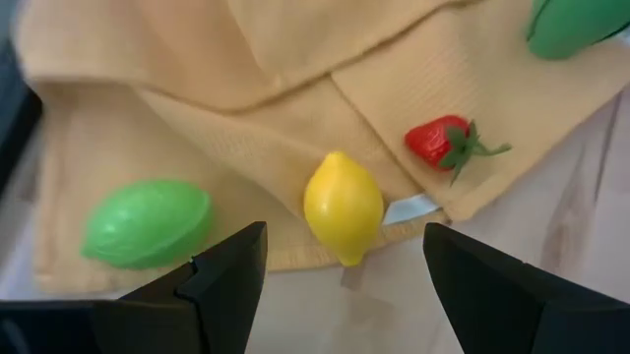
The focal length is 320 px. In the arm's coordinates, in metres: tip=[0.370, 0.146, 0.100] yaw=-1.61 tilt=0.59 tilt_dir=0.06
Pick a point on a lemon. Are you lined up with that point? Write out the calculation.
Lemon: at (343, 205)
Going straight down, the gripper lands at: (345, 244)
Offset right in the image ≈ -0.001 m
Offset up in the image ≈ 0.020 m
Image right, in the arm's axes = (cos(yaw), sin(yaw)) = (cos(-1.61), sin(-1.61)) = (-0.039, -0.999)
Image up, in the arm's axes = (-sin(yaw), cos(yaw)) = (0.999, -0.039)
Move = offset right * image right + offset up * image up = -0.001 * (-0.039, -0.999) + 0.020 * (0.999, -0.039) = (0.020, 0.000) m
Goal = tip + move = (0.370, 0.146) + (0.020, 0.000) = (0.390, 0.146) m
Distance to move = sqrt(0.020^2 + 0.000^2) = 0.02000 m
Lined up (within 0.02 m)? 0.02000 >= 0.02, so no
